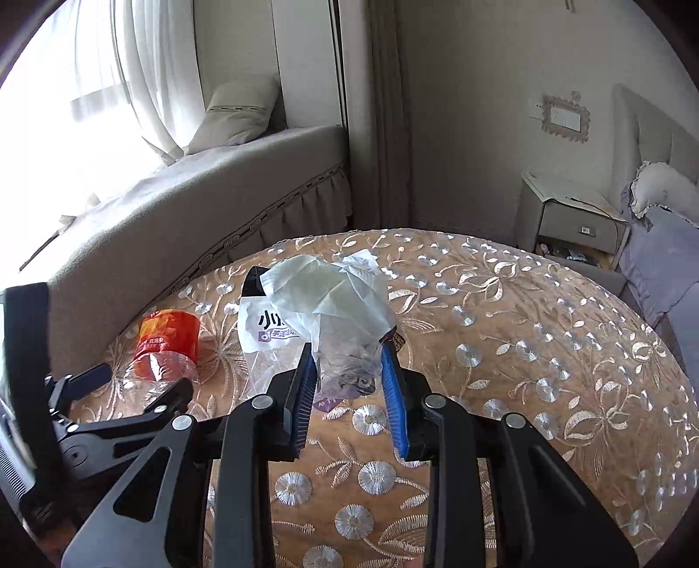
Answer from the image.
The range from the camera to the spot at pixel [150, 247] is 309 mm.
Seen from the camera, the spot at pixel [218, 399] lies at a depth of 191 mm.
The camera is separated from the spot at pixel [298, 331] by 120 mm.
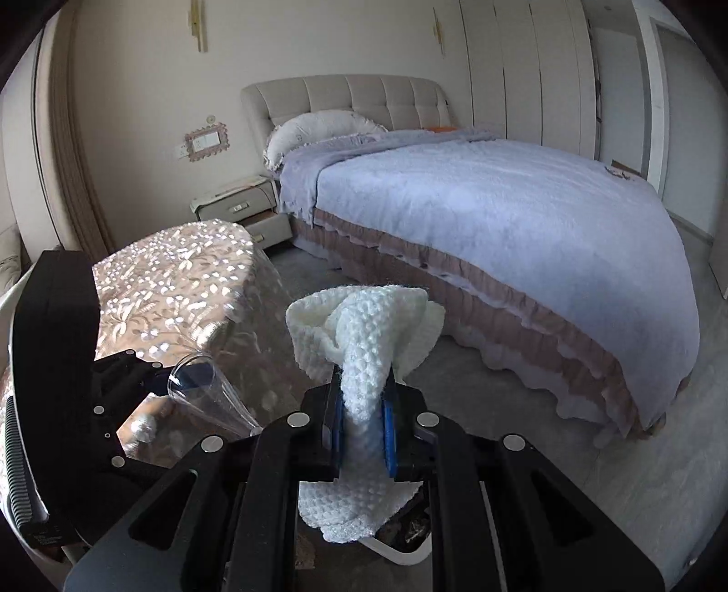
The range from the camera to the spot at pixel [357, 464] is 86 mm.
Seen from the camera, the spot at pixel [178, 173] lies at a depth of 1303 mm.
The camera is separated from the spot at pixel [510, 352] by 680 mm.
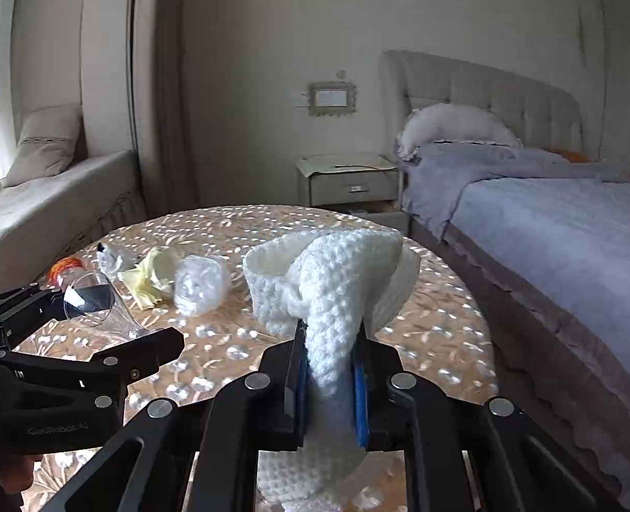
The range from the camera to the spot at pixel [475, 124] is 1478 mm.
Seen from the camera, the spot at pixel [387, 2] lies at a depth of 1343 mm.
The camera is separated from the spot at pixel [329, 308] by 95 mm.
